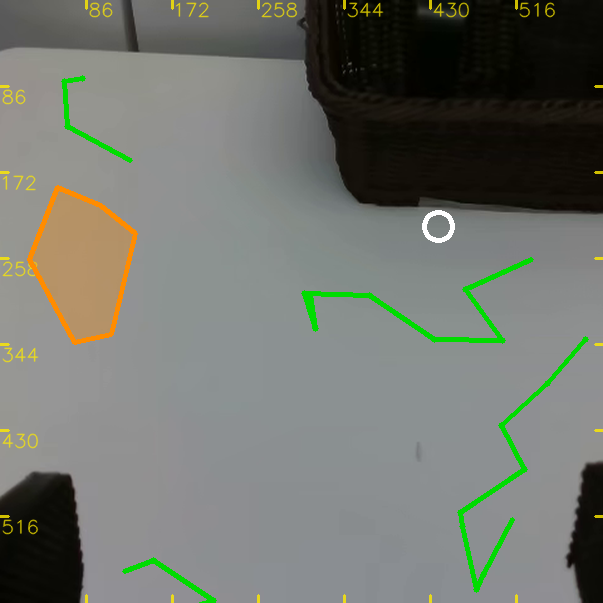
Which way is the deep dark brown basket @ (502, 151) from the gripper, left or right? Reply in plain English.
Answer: Right, no doubt.
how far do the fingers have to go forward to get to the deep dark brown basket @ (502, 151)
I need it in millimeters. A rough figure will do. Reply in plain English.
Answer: Still 382mm.
